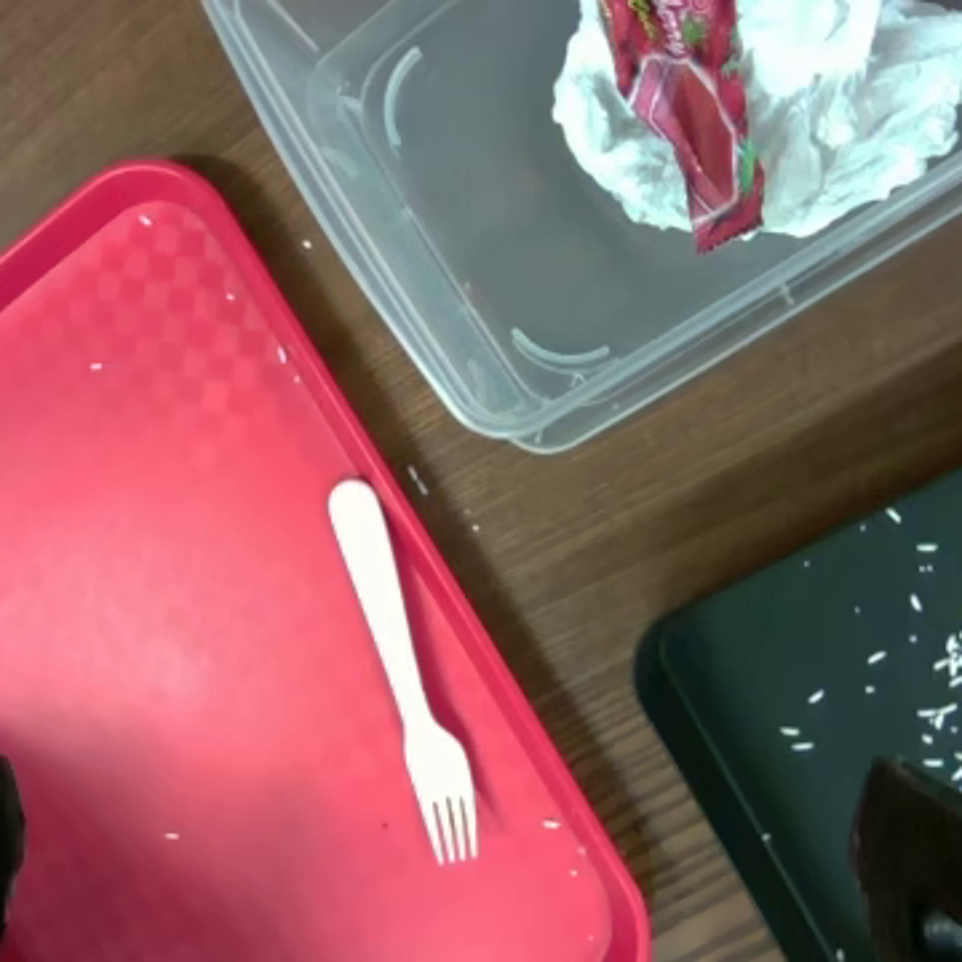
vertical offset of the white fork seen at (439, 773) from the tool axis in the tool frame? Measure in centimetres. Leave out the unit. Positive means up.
-18.8
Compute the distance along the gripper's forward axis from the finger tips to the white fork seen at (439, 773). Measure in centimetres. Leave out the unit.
20.3
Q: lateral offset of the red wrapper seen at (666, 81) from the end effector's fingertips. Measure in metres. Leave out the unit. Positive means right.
0.077
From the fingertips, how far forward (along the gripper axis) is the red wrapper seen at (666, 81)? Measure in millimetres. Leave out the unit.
255
